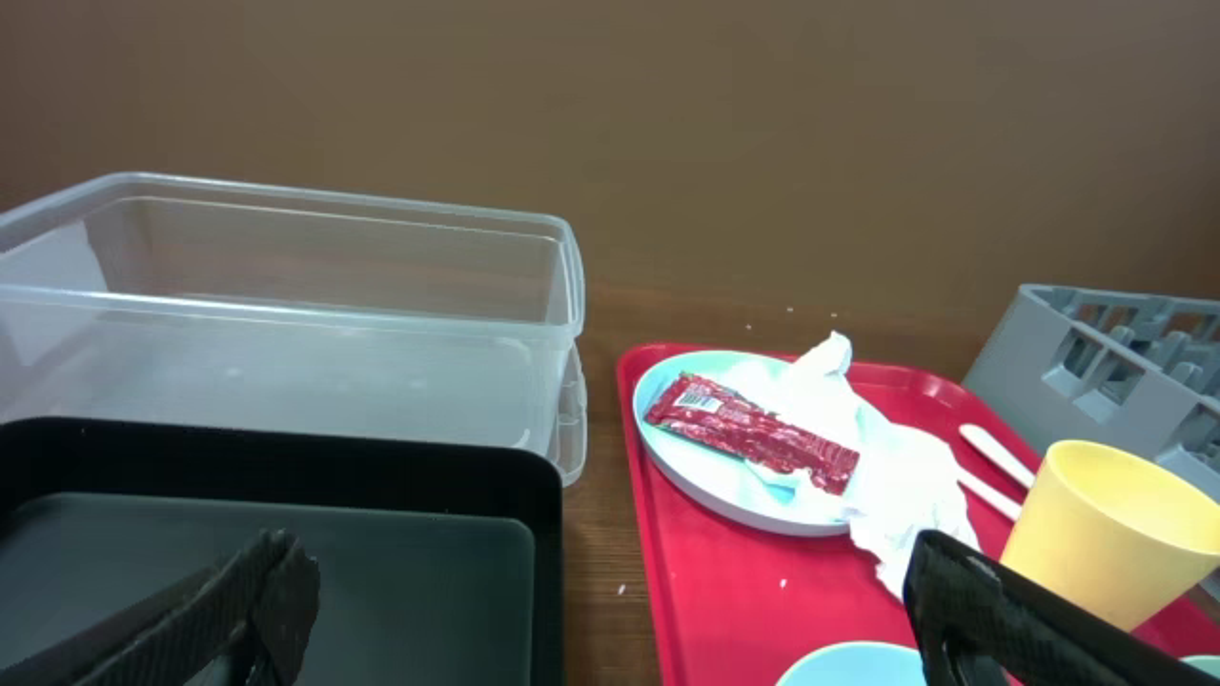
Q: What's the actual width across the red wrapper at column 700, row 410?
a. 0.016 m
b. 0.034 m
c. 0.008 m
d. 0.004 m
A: b.
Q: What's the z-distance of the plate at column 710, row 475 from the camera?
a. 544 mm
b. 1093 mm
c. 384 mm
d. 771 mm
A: c.
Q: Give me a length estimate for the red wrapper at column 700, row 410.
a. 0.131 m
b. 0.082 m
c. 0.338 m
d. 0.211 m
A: a.
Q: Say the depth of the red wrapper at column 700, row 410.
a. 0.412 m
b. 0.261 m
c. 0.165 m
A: a.
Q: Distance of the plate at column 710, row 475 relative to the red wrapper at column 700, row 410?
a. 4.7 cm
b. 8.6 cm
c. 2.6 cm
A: a.
